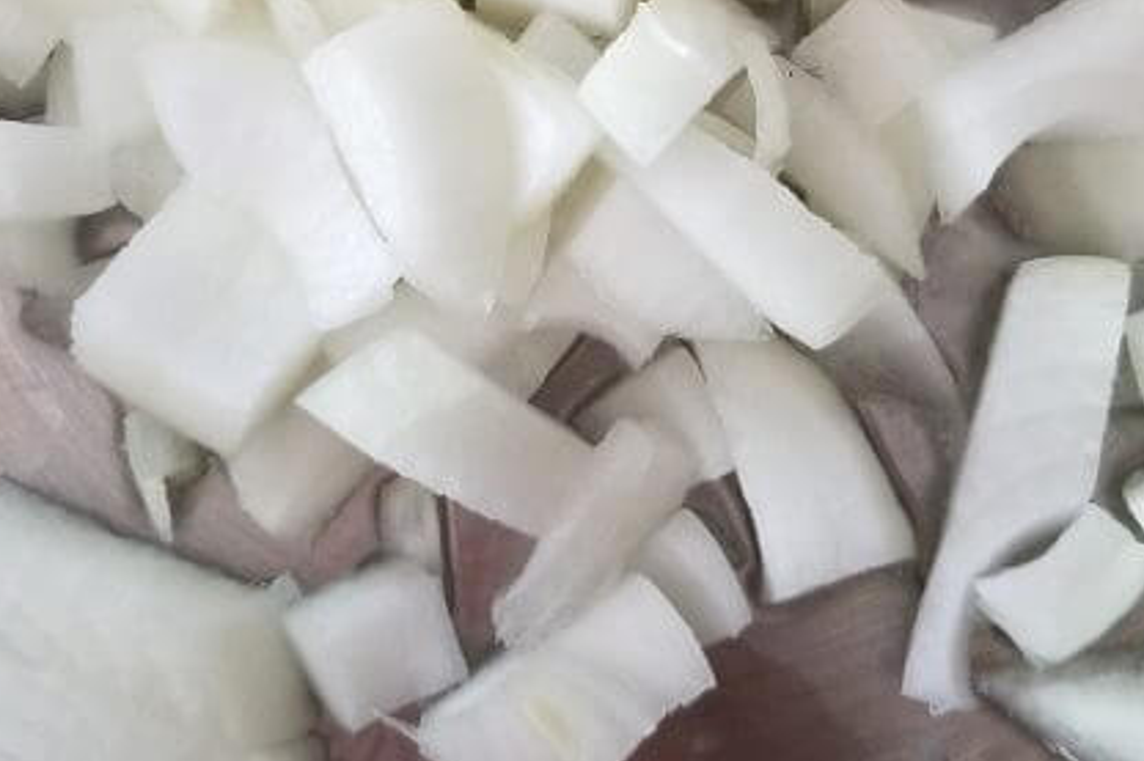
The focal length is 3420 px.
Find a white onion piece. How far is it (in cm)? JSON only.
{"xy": [1021, 451], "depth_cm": 36.3}
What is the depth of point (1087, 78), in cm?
35.9
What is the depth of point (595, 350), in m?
0.37
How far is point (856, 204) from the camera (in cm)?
36.0
